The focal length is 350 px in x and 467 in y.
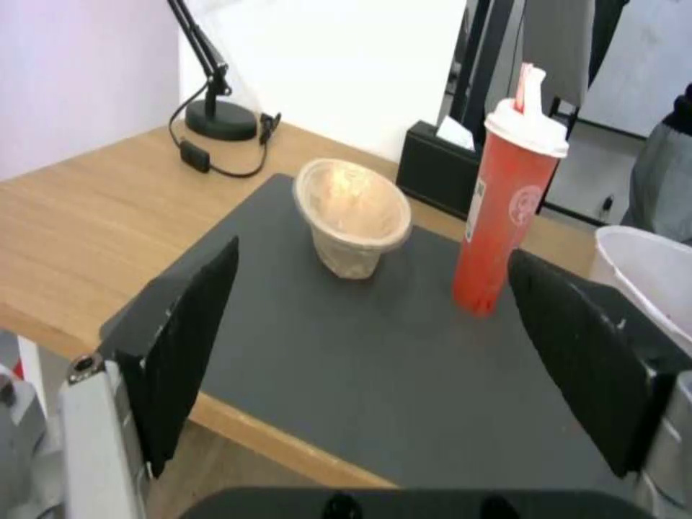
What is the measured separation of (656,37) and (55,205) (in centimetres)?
343.7

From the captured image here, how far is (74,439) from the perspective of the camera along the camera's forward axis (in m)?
0.06

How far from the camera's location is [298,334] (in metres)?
0.35

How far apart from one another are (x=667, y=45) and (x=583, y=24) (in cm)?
154.2

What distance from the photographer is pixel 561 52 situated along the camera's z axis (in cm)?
172.0

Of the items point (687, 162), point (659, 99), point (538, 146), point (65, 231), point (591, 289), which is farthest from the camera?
point (659, 99)

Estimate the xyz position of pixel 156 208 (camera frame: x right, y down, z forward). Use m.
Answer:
(-0.248, -0.053, 0.458)

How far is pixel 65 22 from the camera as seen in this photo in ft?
2.58

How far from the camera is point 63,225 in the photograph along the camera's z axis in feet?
1.28

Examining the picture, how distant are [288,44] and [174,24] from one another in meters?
0.36

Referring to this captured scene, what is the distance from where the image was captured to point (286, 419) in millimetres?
276

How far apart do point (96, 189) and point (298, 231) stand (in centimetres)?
26.7

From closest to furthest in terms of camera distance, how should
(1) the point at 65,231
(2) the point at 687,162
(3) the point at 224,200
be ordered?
(1) the point at 65,231, (3) the point at 224,200, (2) the point at 687,162

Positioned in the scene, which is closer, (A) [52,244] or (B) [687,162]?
(A) [52,244]

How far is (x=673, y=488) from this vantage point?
0.241 ft

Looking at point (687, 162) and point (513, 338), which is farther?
point (687, 162)

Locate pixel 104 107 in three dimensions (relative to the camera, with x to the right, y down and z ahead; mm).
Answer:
(-626, -302, 904)

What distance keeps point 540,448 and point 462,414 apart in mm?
72

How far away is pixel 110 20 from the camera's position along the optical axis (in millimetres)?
852

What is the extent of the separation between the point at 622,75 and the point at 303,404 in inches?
129.43

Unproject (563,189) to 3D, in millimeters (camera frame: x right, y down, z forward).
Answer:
(1827, -455, 2911)

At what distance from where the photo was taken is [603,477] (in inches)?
12.06

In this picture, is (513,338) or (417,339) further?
(513,338)
